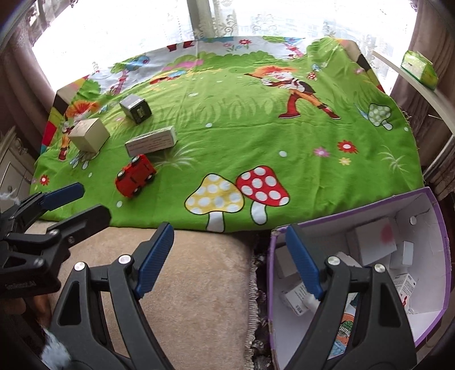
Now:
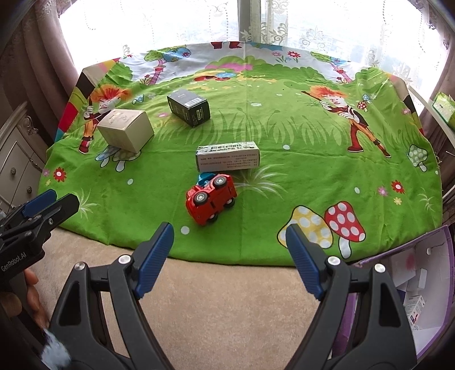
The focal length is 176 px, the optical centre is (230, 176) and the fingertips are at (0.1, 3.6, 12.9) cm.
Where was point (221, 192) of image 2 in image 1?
[138, 169]
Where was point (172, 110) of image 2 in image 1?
[125, 114]
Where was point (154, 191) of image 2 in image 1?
[104, 179]
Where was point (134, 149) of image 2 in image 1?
[94, 150]
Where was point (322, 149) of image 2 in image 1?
[246, 121]
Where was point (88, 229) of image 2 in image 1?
[62, 215]
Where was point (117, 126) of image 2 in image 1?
[80, 134]
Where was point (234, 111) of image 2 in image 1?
[173, 104]
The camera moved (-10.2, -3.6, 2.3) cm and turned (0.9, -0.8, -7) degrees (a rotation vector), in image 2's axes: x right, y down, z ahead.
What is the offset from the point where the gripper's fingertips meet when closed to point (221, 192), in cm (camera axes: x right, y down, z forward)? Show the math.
Match in image 1: (138, 169)
Lens distortion: too large to triangulate
Depth by eye ≈ 17.8 cm
Right of the camera = (x - centre x) * depth / focal length = (221 - 230) * 17.8 / 176 = -0.9 cm
Down from the camera = (y - centre y) * depth / focal length = (192 - 176) * 17.8 / 176 = 1.6 cm
From the fingertips = (right, down, depth) - fingertips = (-0.9, 1.6, 17.8) - (0.1, 3.6, 12.9) = (-1.0, -2.0, 4.9) cm
Would the fingertips close on that exact spot? no
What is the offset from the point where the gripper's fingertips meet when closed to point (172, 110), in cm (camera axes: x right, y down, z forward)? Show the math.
Match in image 1: (125, 114)
Lens distortion: too large to triangulate
Depth by eye ≈ 31.0 cm
Right of the camera ≈ -11.2 cm
Down from the camera ≈ -12.8 cm
From the fingertips = (right, down, depth) - fingertips = (-11.2, -12.8, 31.0) - (0.1, 3.6, 12.9) = (-11.3, -16.4, 18.1) cm
Would the fingertips close on that exact spot? no
